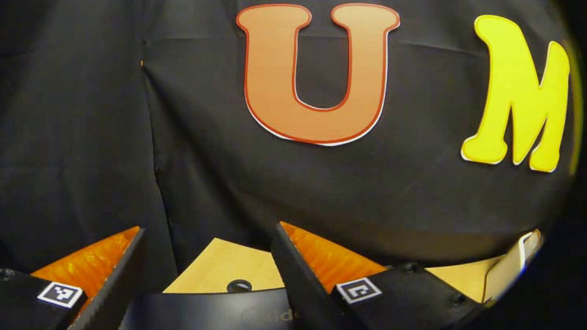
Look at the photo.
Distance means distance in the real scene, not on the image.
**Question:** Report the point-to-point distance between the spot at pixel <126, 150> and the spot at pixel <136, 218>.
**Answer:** around 25.6 centimetres

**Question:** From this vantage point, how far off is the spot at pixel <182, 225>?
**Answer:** around 73.9 centimetres

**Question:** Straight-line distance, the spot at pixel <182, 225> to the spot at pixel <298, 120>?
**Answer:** around 55.0 centimetres

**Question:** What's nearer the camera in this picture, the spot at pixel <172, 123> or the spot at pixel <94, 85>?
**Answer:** the spot at pixel <94, 85>

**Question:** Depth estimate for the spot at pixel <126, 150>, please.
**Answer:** around 56.0 centimetres

